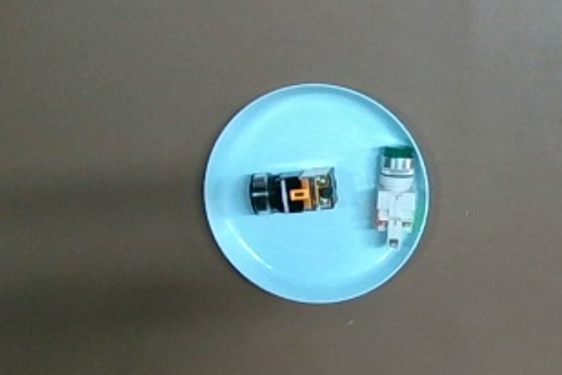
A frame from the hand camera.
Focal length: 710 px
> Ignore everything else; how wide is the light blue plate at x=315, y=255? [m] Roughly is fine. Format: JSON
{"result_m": 0.19}
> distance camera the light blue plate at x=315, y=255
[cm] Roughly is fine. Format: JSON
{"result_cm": 60}
